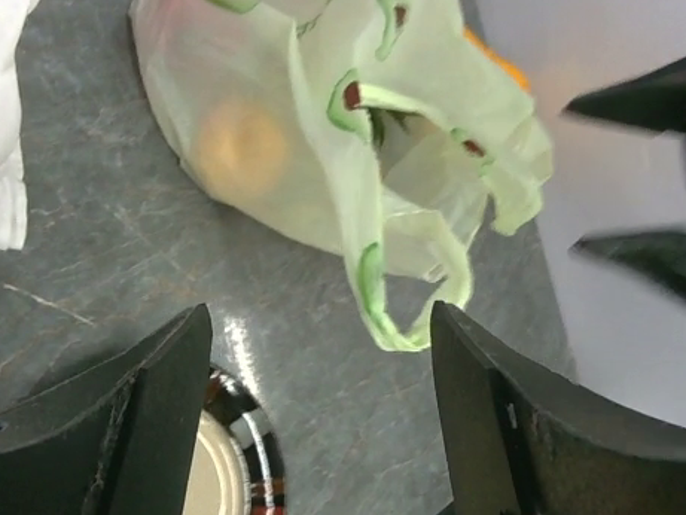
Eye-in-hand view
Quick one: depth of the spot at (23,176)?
39.3 cm.
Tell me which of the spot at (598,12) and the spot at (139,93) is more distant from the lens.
The spot at (598,12).
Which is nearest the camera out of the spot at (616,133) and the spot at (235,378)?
The spot at (235,378).
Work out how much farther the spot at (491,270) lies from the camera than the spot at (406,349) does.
46.8 cm.
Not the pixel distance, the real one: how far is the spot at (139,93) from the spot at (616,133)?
68.0 cm.
